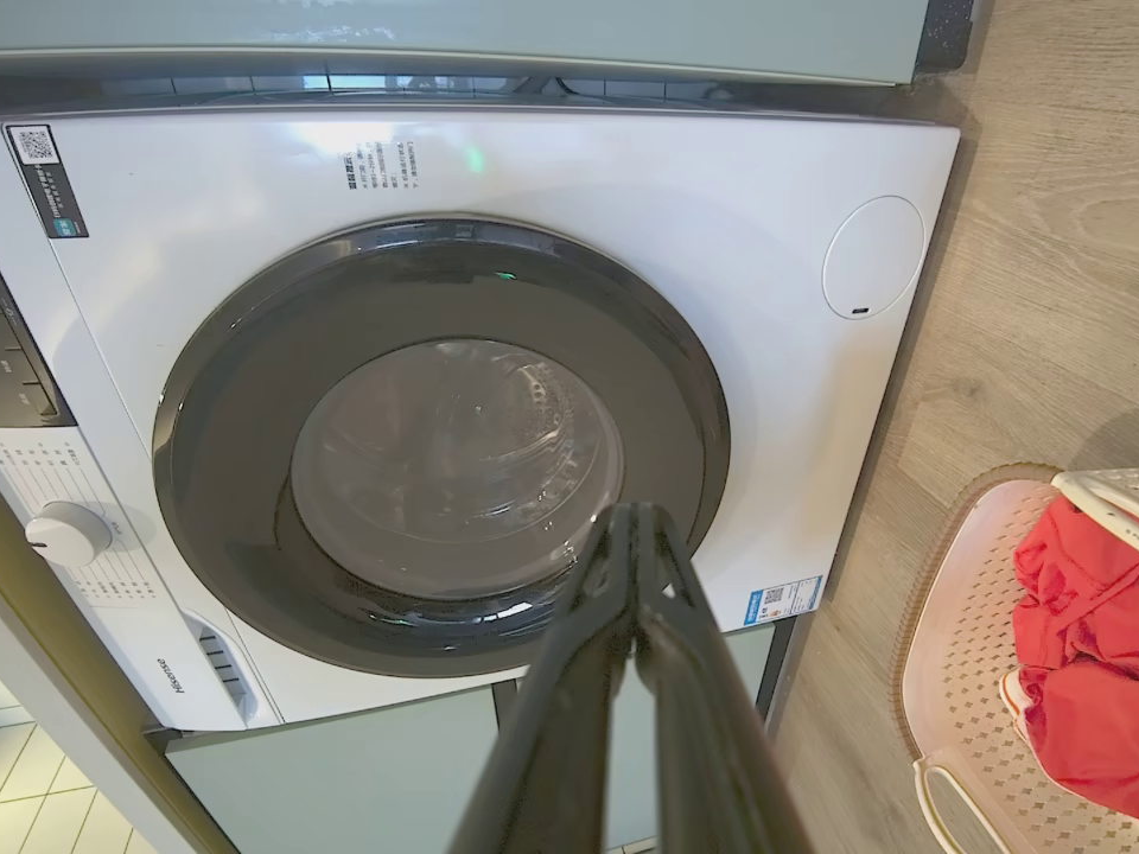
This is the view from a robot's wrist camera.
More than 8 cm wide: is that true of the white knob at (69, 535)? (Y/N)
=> N
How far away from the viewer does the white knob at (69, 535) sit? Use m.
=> Depth: 0.466 m.
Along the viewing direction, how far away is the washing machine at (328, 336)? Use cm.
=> I'd estimate 45.3 cm.
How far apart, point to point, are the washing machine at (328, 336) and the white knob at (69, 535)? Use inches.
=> My estimate is 10.9 in.
